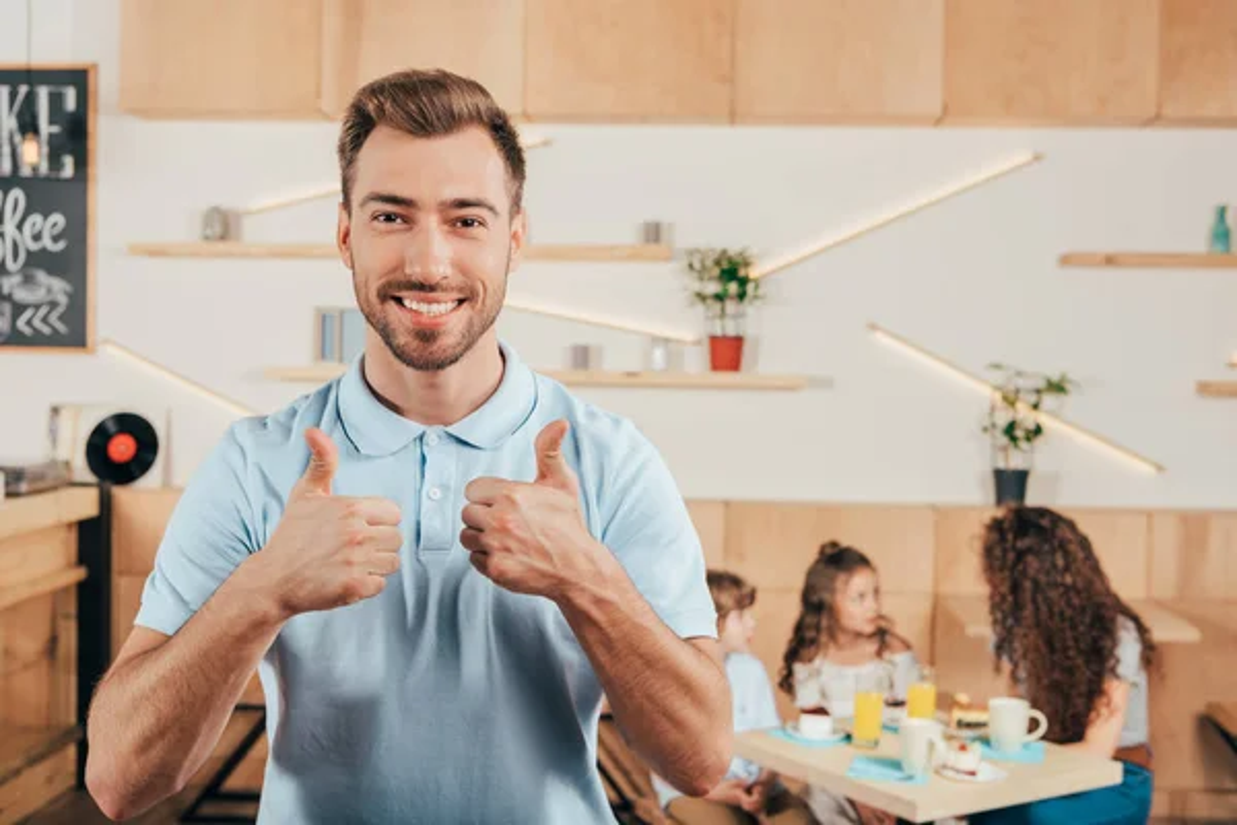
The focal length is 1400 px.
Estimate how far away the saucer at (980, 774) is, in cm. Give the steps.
Endpoints: (939, 775), (1004, 770)
True span ≈ 13.3 cm
Span in the image = √((1004 − 939)² + (775 − 770)²) = 65 px
Distance from the camera = focal length × true span ÷ span in the image = 1400 × 13.3 ÷ 65 = 286.5 cm
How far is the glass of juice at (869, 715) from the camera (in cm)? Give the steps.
Endpoints: (869, 689), (865, 747)
True span ≈ 12.9 cm
Span in the image = √((869 − 865)² + (747 − 689)²) = 58 px
Distance from the camera = focal length × true span ÷ span in the image = 1400 × 12.9 ÷ 58 = 311.4 cm
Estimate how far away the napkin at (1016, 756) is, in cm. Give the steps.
Endpoints: (981, 751), (1045, 752)
True span ≈ 13.8 cm
Span in the image = √((1045 − 981)² + (752 − 751)²) = 64 px
Distance from the camera = focal length × true span ÷ span in the image = 1400 × 13.8 ÷ 64 = 301.9 cm
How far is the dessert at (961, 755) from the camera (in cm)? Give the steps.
Endpoints: (943, 761), (981, 761)
True span ≈ 7.8 cm
Span in the image = 981 − 943 = 38 px
Distance from the camera = focal length × true span ÷ span in the image = 1400 × 7.8 ÷ 38 = 287.4 cm
